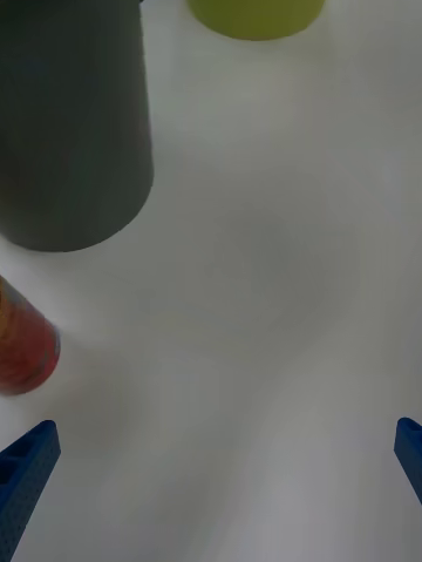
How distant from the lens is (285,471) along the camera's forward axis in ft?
1.058

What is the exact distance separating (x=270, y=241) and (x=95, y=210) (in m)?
0.146

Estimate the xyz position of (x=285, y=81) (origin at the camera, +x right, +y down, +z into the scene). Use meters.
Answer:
(0.076, -0.203, 0.475)

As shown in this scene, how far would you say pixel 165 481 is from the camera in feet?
1.051

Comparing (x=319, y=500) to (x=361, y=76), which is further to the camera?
(x=361, y=76)

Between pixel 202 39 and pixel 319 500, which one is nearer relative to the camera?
pixel 319 500

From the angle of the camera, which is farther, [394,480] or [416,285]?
[416,285]

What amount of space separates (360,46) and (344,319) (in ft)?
1.026

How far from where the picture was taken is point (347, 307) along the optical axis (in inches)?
14.67

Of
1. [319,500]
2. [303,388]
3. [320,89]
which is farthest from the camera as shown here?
[320,89]

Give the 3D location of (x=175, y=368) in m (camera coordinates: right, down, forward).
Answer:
(-0.027, 0.068, 0.353)

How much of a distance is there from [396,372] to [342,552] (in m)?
0.136

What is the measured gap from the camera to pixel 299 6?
0.474 metres

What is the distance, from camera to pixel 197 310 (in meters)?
0.373

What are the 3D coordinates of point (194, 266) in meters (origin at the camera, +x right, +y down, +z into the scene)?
(-0.014, -0.012, 0.389)

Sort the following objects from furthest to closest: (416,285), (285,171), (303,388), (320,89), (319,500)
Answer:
(320,89)
(285,171)
(416,285)
(303,388)
(319,500)

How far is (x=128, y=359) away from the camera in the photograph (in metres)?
0.357

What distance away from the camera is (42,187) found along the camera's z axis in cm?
30.7

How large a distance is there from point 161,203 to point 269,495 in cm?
25.6

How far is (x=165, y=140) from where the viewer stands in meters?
0.446

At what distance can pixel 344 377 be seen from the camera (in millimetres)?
349

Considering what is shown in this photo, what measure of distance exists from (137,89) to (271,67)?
23.4 cm
